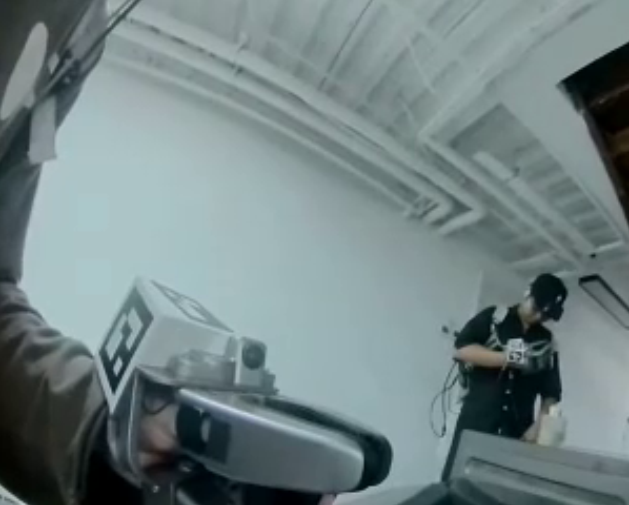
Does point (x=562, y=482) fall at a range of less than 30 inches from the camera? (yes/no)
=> yes
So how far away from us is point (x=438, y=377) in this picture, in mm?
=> about 1943 millimetres
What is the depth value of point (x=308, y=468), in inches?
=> about 4.7 inches
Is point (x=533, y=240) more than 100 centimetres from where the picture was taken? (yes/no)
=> yes
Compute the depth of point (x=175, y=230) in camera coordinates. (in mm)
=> about 1892 millimetres
